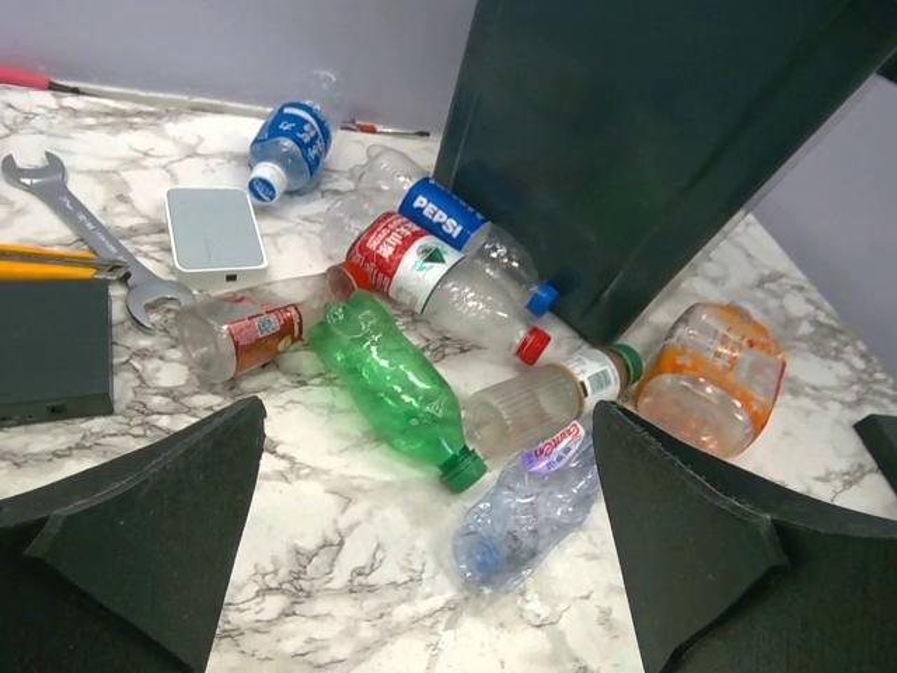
Prompt: If your gaze crosses the photo side to side and lands on the orange juice bottle at [708, 391] later than the green bottle at [397, 389], which edge is it heading toward, right or left?
Response: Right

Prompt: From the camera's view, which side of the orange juice bottle at [708, 391] faces away from the green bottle at [397, 389], left or right, so a sideways reach there won't hit the green bottle at [397, 389]?
Response: Right

